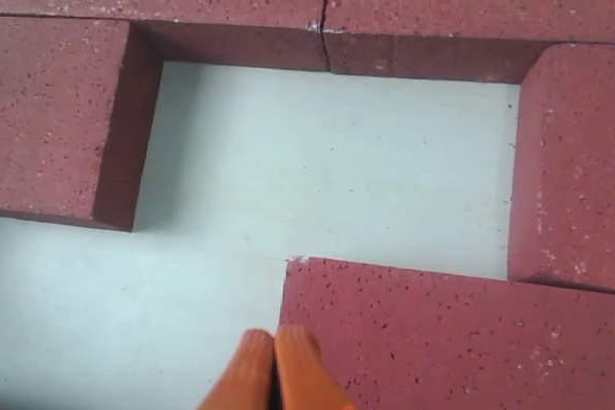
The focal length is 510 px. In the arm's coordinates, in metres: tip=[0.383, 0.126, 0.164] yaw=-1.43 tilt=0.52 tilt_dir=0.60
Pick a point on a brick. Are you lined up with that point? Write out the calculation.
Brick: pixel (51, 98)
Going straight down, the gripper lands at: (338, 324)
Gap right in the picture ≈ -0.169 m
Gap up in the picture ≈ 0.124 m
Picture right, in the arm's axes = (cos(yaw), sin(yaw)) = (cos(-1.43), sin(-1.43)) = (0.140, -0.990)
Picture up, in the arm's axes = (-sin(yaw), cos(yaw)) = (0.990, 0.140)
Move = gap right * picture right + gap up * picture up = -0.169 * (0.140, -0.990) + 0.124 * (0.990, 0.140) = (0.099, 0.185) m
Goal = tip + move = (0.383, 0.126) + (0.099, 0.185) = (0.482, 0.311) m
Distance to move = sqrt(0.099^2 + 0.185^2) = 0.210 m
Lined up (within 0.02 m)? 0.210 >= 0.02, so no
